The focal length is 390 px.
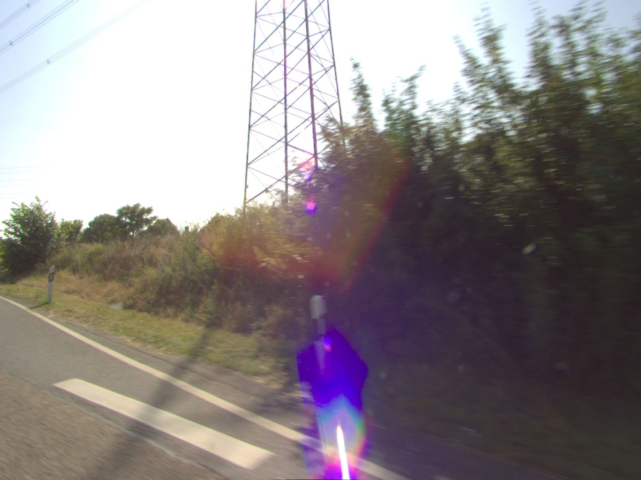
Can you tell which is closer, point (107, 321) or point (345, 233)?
point (345, 233)

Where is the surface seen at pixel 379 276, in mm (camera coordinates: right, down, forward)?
(861, 511, 5695)

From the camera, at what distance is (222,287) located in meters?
9.95

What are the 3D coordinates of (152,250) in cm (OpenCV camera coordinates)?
(-660, 40, 1531)

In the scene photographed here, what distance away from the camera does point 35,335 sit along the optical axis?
693 centimetres

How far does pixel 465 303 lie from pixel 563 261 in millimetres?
1981

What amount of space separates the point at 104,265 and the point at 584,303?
18.6m

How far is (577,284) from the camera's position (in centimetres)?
414

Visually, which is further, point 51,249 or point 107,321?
point 51,249

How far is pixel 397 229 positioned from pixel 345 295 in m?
1.19

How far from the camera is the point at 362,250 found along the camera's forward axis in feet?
18.9

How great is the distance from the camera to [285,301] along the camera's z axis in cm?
798

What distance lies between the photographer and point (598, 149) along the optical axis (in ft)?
13.0

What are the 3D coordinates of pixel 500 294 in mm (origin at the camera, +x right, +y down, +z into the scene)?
(2379, 697, 5234)

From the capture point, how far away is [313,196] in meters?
5.88

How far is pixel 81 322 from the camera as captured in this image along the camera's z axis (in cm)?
855

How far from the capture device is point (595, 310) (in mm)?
4015

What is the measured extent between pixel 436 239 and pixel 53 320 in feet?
27.4

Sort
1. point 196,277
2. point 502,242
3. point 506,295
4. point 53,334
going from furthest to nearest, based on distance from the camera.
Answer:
point 196,277
point 53,334
point 502,242
point 506,295

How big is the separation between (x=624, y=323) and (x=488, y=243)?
1.99 m

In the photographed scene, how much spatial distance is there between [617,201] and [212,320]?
732cm

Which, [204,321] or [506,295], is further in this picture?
[204,321]

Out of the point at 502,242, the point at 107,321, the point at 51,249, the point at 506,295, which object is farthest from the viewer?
the point at 51,249
